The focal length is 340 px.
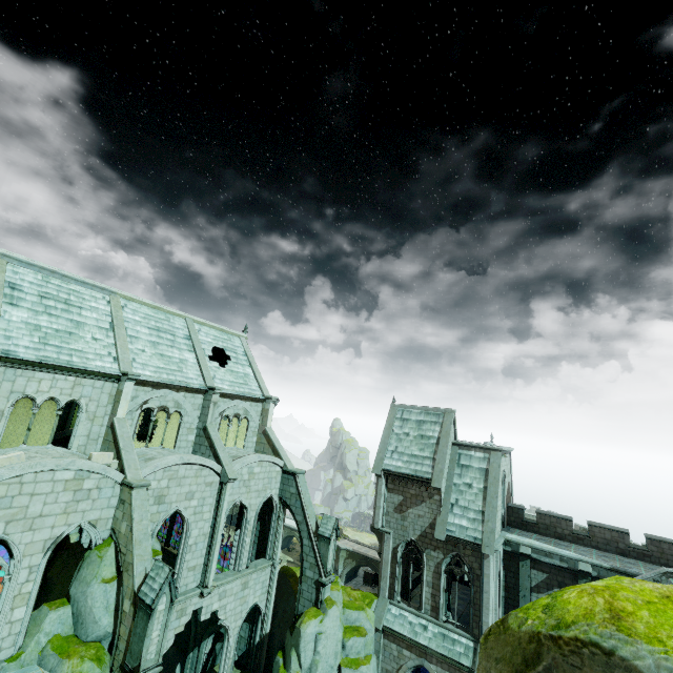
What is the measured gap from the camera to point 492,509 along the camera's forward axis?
893 inches

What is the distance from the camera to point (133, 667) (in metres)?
12.5

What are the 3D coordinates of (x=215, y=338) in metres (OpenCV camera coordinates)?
(-10.60, 0.14, 29.38)

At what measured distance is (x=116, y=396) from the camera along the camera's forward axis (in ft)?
62.6

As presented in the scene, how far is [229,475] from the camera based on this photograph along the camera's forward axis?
2061 centimetres

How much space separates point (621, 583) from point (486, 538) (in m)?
20.2

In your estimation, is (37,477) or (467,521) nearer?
(37,477)

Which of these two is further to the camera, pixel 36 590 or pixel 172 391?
pixel 172 391

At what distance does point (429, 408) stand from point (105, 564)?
22639mm

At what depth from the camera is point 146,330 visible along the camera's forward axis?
23.6 metres

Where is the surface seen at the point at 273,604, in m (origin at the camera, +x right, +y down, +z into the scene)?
(-4.55, 19.47, 24.48)

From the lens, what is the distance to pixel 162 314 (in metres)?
26.1

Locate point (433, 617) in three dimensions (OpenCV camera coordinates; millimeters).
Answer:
(6504, 18809, 22500)

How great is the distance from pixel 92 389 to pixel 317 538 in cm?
1689

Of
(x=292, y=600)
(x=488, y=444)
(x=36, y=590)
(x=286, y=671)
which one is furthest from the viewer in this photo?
(x=488, y=444)

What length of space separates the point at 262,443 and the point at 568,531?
2417 cm

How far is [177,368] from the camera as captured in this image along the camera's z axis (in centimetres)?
2338

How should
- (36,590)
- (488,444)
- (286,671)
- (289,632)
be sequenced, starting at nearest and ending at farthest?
(36,590) → (286,671) → (289,632) → (488,444)

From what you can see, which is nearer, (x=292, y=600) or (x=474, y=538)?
(x=474, y=538)

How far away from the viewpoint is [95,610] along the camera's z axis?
551 inches

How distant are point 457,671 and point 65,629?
21370 millimetres

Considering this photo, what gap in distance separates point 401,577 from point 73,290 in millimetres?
31343

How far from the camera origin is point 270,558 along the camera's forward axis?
79.6 ft
